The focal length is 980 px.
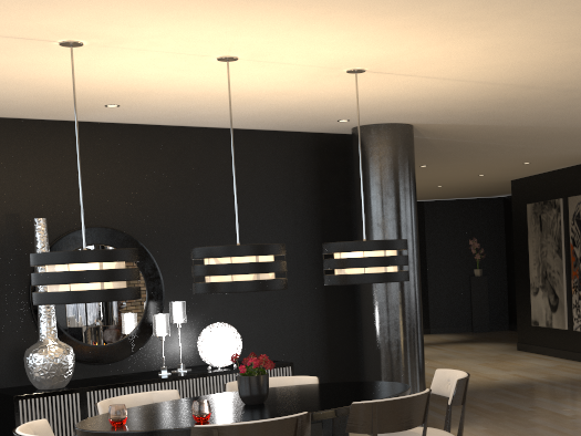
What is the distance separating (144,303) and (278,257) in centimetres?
132

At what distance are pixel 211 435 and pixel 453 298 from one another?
51.0ft

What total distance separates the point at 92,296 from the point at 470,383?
768 centimetres

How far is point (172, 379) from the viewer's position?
731 cm

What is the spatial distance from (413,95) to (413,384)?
267 cm

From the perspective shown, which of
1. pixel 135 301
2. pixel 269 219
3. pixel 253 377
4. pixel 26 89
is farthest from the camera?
pixel 269 219

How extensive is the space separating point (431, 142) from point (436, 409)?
2.74 m

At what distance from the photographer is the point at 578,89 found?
714cm

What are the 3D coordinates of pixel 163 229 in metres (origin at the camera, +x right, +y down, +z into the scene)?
(-1.02, 0.10, 8.03)

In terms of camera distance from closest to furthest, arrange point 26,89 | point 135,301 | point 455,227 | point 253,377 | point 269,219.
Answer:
point 253,377 < point 26,89 < point 135,301 < point 269,219 < point 455,227

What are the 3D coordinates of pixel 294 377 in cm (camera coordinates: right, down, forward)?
(3, 108, 653)

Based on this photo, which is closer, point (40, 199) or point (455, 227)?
point (40, 199)

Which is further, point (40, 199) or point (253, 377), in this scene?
point (40, 199)

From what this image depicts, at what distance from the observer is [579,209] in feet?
43.1

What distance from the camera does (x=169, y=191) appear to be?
8088mm

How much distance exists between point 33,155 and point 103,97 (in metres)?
1.03

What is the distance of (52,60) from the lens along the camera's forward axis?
219 inches

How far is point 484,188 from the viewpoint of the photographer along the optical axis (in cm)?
1719

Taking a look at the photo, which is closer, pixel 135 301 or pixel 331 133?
pixel 135 301

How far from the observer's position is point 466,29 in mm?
5163

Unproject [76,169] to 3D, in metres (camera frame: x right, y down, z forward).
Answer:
(-1.62, -0.36, 7.68)

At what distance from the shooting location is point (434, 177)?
14372 millimetres

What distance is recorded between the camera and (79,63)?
5682 millimetres
